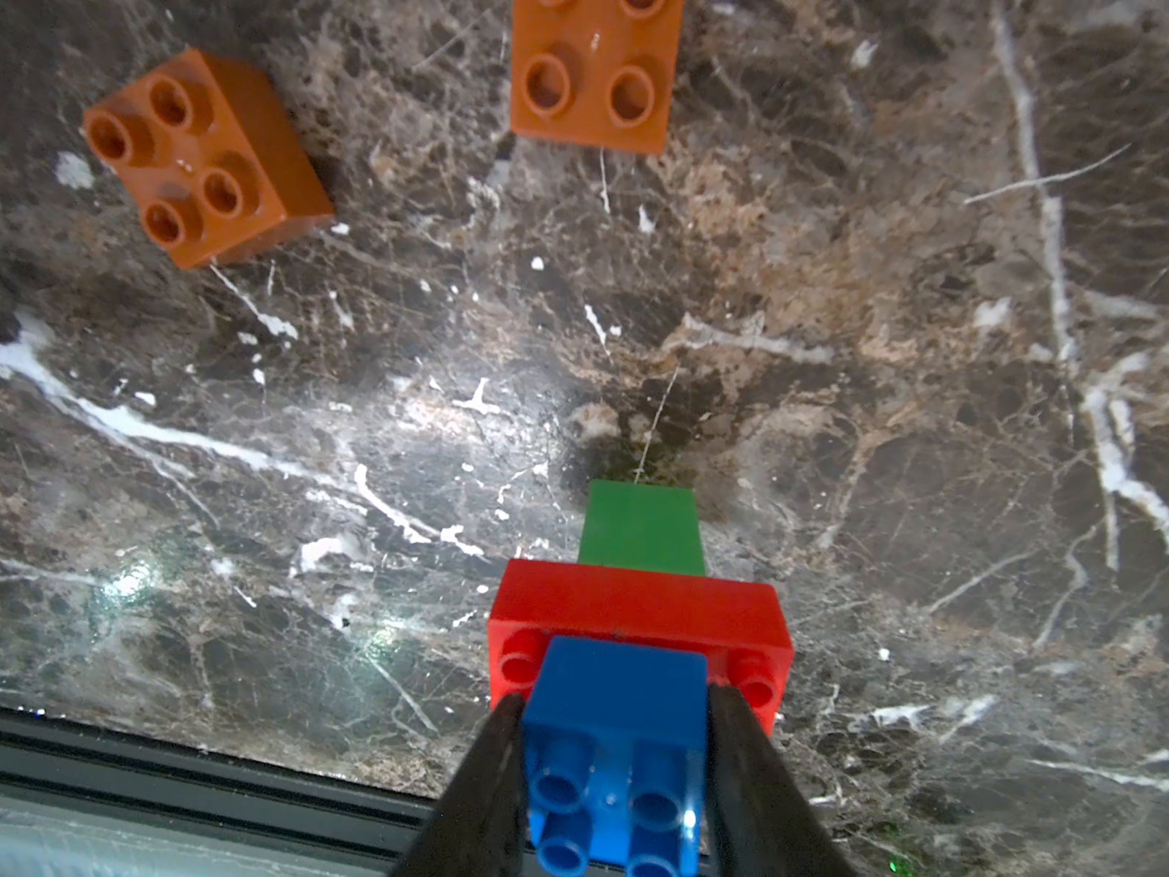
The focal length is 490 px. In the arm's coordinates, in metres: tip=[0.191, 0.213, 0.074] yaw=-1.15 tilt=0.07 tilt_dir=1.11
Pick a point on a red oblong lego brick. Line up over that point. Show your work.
Red oblong lego brick: pixel (721, 619)
Going straight down, the gripper lands at: (624, 715)
Offset right in the image ≈ 0.020 m
Offset up in the image ≈ 0.008 m
Image right, in the arm's axes = (cos(yaw), sin(yaw)) = (cos(-1.15), sin(-1.15)) = (0.408, -0.913)
Image up, in the arm's axes = (-sin(yaw), cos(yaw)) = (0.913, 0.408)
Move = offset right · image right + offset up · image up = 0.020 · (0.408, -0.913) + 0.008 · (0.913, 0.408) = (0.015, -0.015) m
New position = tip + move = (0.191, 0.213) + (0.015, -0.015) = (0.206, 0.198) m
Distance to move = √(0.015² + (-0.015)²) = 0.021 m
Lined up to begin with (within 0.02 m)? 0.021 ≥ 0.02, so no
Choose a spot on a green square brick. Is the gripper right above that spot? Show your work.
Green square brick: pixel (644, 519)
Going straight down, the gripper lands at: (624, 715)
Offset right in the image ≈ 0.003 m
Offset up in the image ≈ 0.010 m
Image right, in the arm's axes = (cos(yaw), sin(yaw)) = (cos(-1.15), sin(-1.15)) = (0.408, -0.913)
Image up, in the arm's axes = (-sin(yaw), cos(yaw)) = (0.913, 0.408)
Move = offset right · image right + offset up · image up = 0.003 · (0.408, -0.913) + 0.010 · (0.913, 0.408) = (0.010, 0.001) m
New position = tip + move = (0.191, 0.213) + (0.010, 0.001) = (0.201, 0.214) m
Distance to move = √(0.010² + 0.001²) = 0.010 m
Lined up (within 0.02 m)? 0.010 < 0.02, so yes
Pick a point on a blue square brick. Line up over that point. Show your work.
Blue square brick: pixel (614, 714)
Going straight down, the gripper lands at: (624, 715)
Offset right in the image ≈ -0.001 m
Offset up in the image ≈ 0.009 m
Image right, in the arm's axes = (cos(yaw), sin(yaw)) = (cos(-1.15), sin(-1.15)) = (0.408, -0.913)
Image up, in the arm's axes = (-sin(yaw), cos(yaw)) = (0.913, 0.408)
Move = offset right · image right + offset up · image up = -0.001 · (0.408, -0.913) + 0.009 · (0.913, 0.408) = (0.008, 0.005) m
New position = tip + move = (0.191, 0.213) + (0.008, 0.005) = (0.199, 0.218) m
Distance to move = √(0.008² + 0.005²) = 0.009 m
Lined up to begin with (within 0.02 m)? 0.009 < 0.02, so yes
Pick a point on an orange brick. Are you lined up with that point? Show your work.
Orange brick: pixel (191, 132)
Going straight down, the gripper lands at: (624, 715)
Offset right in the image ≈ -0.091 m
Offset up in the image ≈ 0.097 m
Image right, in the arm's axes = (cos(yaw), sin(yaw)) = (cos(-1.15), sin(-1.15)) = (0.408, -0.913)
Image up, in the arm's axes = (-sin(yaw), cos(yaw)) = (0.913, 0.408)
Move = offset right · image right + offset up · image up = -0.091 · (0.408, -0.913) + 0.097 · (0.913, 0.408) = (0.051, 0.123) m
New position = tip + move = (0.191, 0.213) + (0.051, 0.123) = (0.242, 0.336) m
Distance to move = √(0.051² + 0.123²) = 0.133 m
Lined up (within 0.02 m)? 0.133 ≥ 0.02, so no
